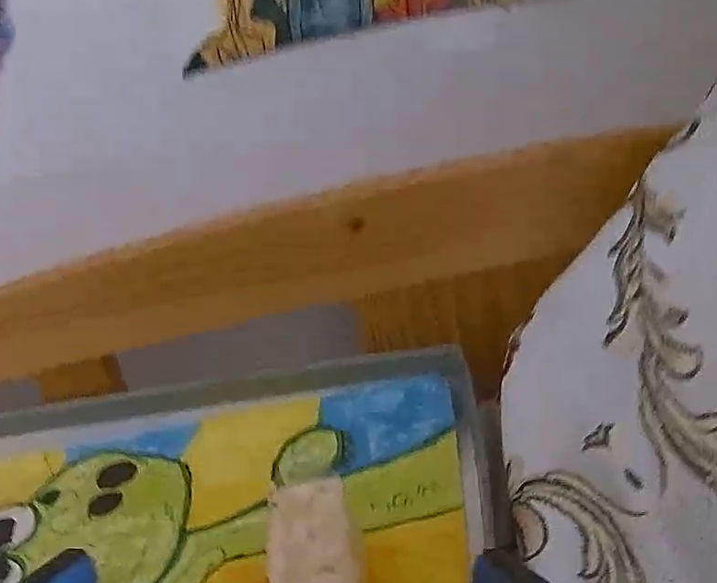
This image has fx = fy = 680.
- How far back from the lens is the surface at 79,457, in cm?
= 35.4
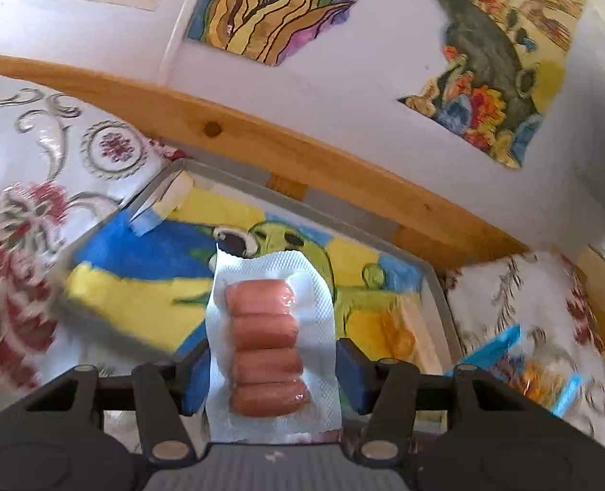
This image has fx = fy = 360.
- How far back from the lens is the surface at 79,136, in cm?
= 26.0
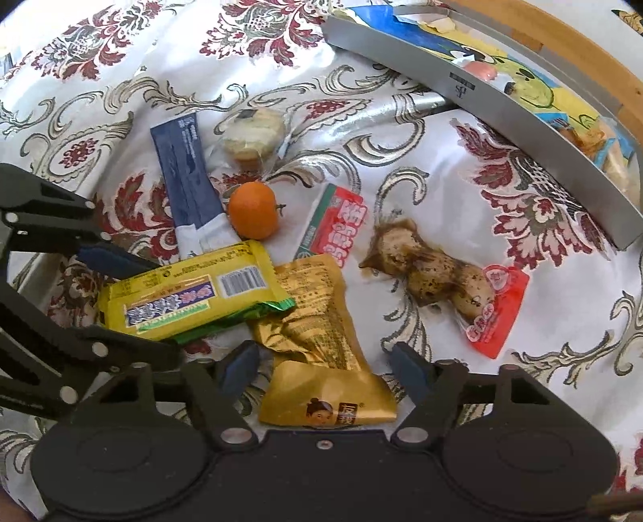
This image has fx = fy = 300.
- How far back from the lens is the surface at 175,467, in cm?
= 4.0
